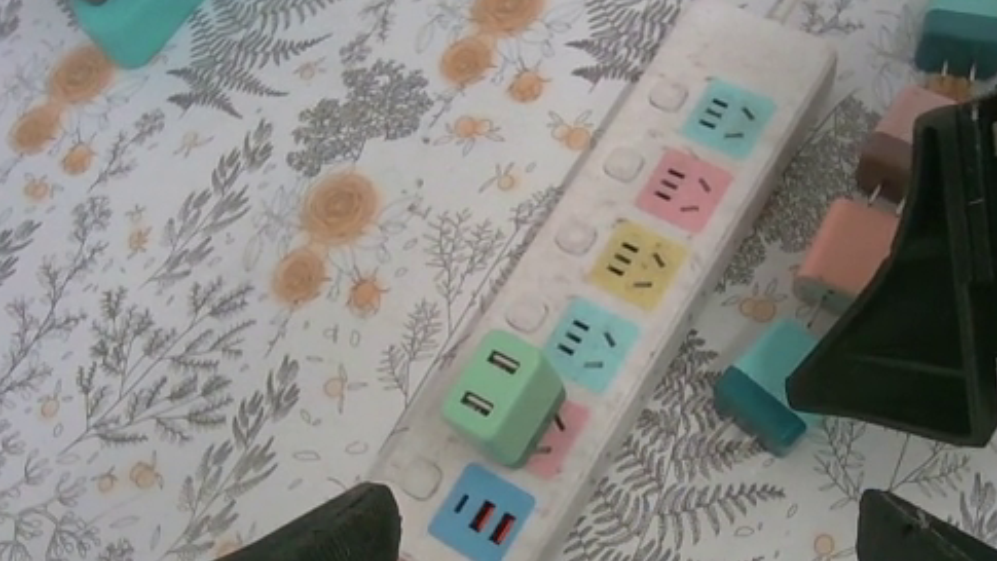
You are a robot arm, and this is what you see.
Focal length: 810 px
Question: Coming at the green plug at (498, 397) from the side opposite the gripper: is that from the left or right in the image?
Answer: Left.

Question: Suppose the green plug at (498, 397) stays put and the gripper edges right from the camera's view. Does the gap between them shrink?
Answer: No.

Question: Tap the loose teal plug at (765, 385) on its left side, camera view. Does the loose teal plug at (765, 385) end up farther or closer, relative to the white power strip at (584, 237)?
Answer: Farther.

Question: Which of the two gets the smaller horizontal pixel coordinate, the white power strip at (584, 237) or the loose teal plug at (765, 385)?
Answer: The white power strip.

